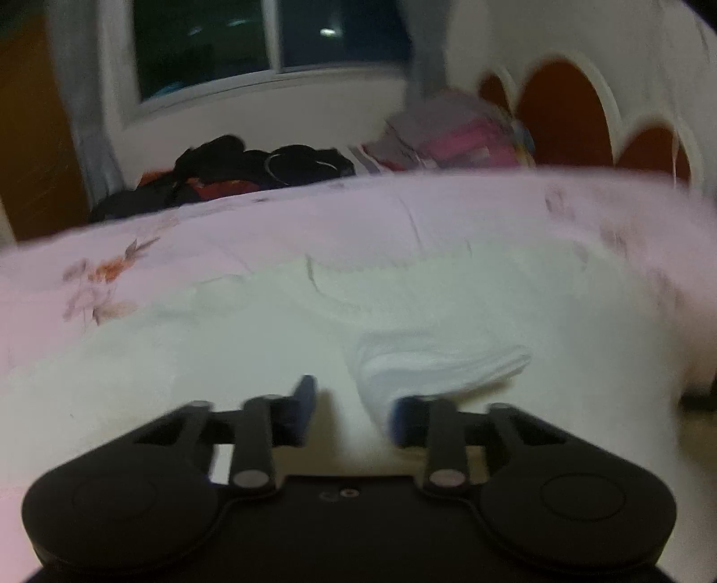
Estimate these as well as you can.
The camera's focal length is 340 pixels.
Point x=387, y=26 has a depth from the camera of 1370 millimeters.
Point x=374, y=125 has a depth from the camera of 1693 millimeters.
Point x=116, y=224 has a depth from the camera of 382 millimeters.
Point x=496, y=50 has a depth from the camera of 1345 millimeters.
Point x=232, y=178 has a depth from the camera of 1082 millimeters.
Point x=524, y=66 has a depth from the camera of 1163 millimeters.
